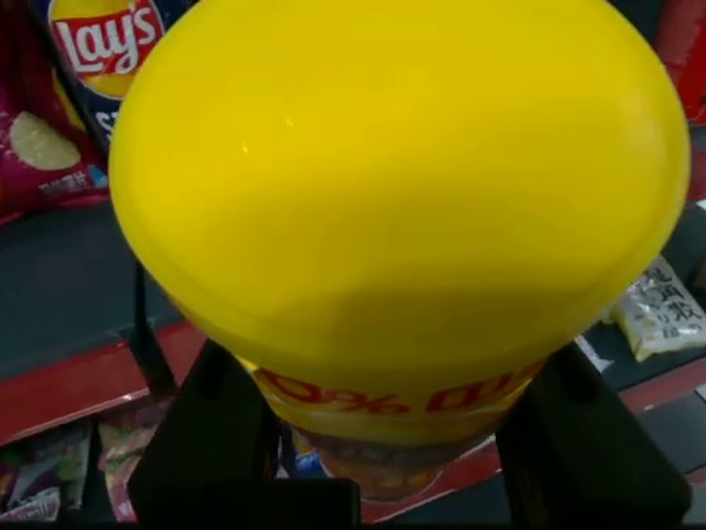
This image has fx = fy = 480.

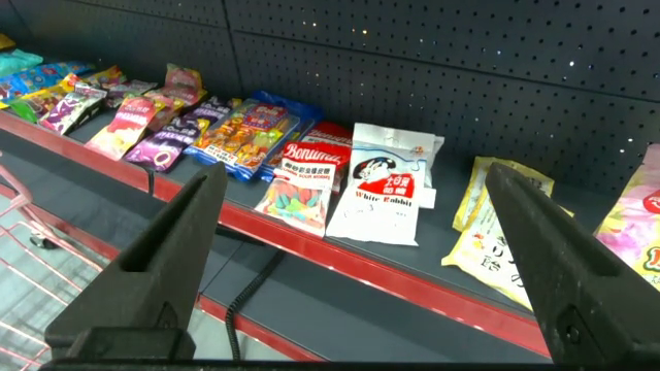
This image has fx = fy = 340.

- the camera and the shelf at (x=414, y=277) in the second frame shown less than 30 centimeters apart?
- Nope.
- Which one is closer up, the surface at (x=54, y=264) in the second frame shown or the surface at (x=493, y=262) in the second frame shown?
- The surface at (x=493, y=262) in the second frame shown.
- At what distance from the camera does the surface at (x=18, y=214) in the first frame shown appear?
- 40.0 centimeters.
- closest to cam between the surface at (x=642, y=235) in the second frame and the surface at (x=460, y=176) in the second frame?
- The surface at (x=642, y=235) in the second frame.
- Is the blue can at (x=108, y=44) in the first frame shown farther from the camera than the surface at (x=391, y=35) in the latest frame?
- Nope.
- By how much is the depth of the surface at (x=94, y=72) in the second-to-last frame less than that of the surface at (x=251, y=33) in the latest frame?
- 48.4 centimeters.
